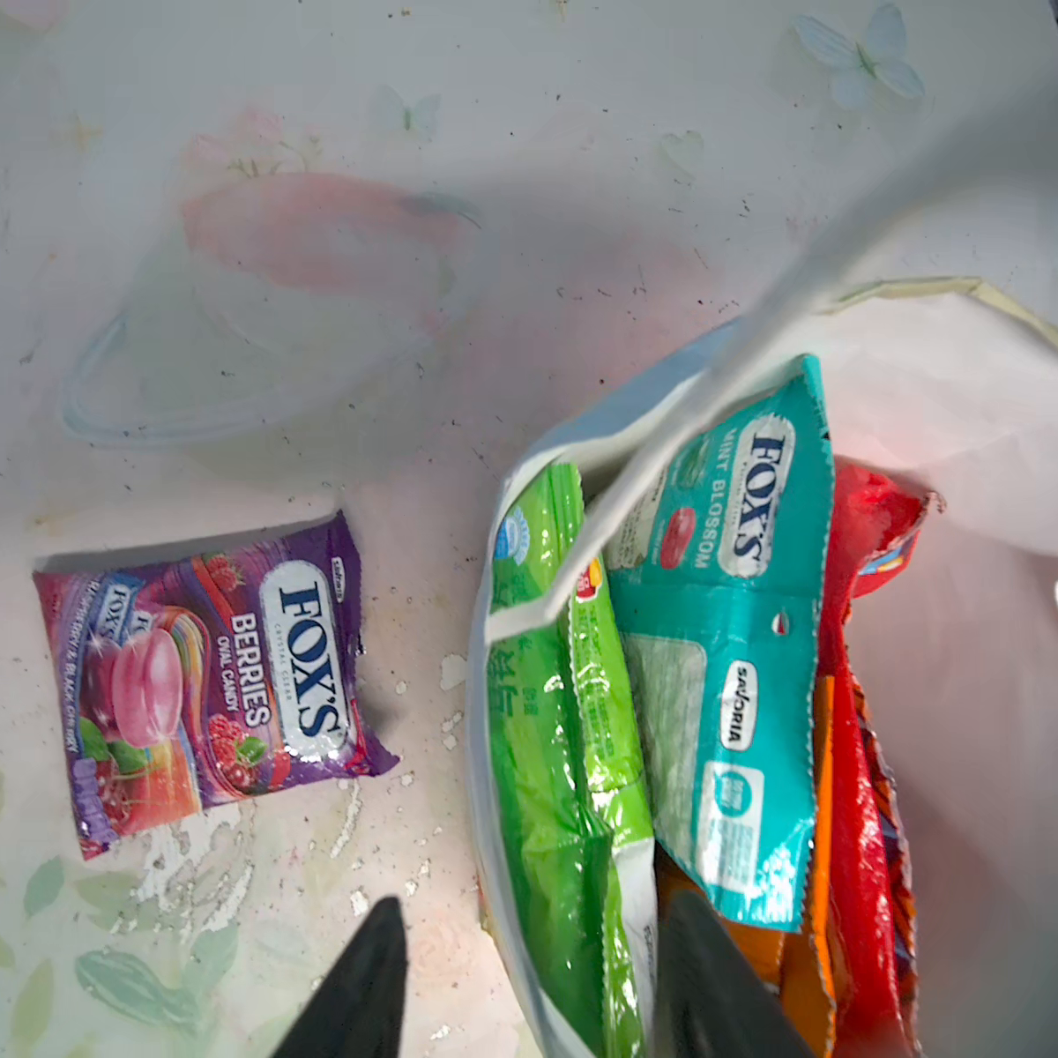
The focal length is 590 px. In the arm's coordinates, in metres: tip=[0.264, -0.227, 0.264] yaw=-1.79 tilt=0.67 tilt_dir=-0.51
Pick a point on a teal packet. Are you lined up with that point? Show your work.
Teal packet: pixel (718, 548)
Where the gripper would land if it went straight down: (491, 825)
Error right in the image ≈ 0.055 m
Error up in the image ≈ 0.062 m
Image right, in the arm's axes = (cos(yaw), sin(yaw)) = (cos(-1.79), sin(-1.79)) = (-0.217, -0.976)
Image up, in the arm's axes = (-sin(yaw), cos(yaw)) = (0.976, -0.217)
Move = error right · image right + error up · image up = 0.055 · (-0.217, -0.976) + 0.062 · (0.976, -0.217) = (0.049, -0.067) m
Goal = tip + move = (0.264, -0.227) + (0.049, -0.067) = (0.313, -0.294) m
Length of the move = √(0.049² + (-0.067)²) = 0.083 m
Lined up (within 0.02 m)? 0.083 ≥ 0.02, so no
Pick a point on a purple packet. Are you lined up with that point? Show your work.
Purple packet: pixel (206, 651)
Where the gripper would land if it went straight down: (491, 825)
Error right in the image ≈ -0.118 m
Error up in the image ≈ 0.046 m
Image right, in the arm's axes = (cos(yaw), sin(yaw)) = (cos(-1.79), sin(-1.79)) = (-0.217, -0.976)
Image up, in the arm's axes = (-sin(yaw), cos(yaw)) = (0.976, -0.217)
Move = error right · image right + error up · image up = -0.118 · (-0.217, -0.976) + 0.046 · (0.976, -0.217) = (0.071, 0.105) m
Goal = tip + move = (0.264, -0.227) + (0.071, 0.105) = (0.335, -0.122) m
Length of the move = √(0.071² + 0.105²) = 0.127 m
Lined up (within 0.02 m)? 0.127 ≥ 0.02, so no
